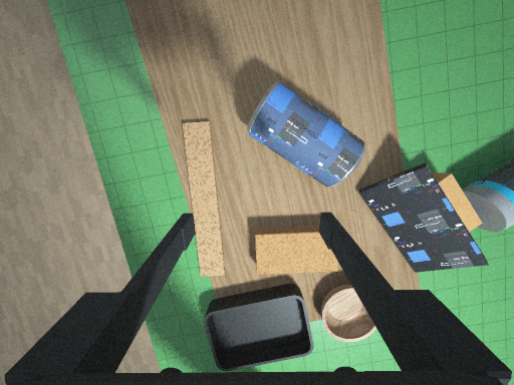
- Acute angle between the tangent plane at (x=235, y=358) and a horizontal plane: 90 degrees
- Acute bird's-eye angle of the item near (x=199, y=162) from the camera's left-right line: 86 degrees
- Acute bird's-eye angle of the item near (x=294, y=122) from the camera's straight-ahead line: 54 degrees
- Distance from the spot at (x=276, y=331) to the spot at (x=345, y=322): 0.106 m
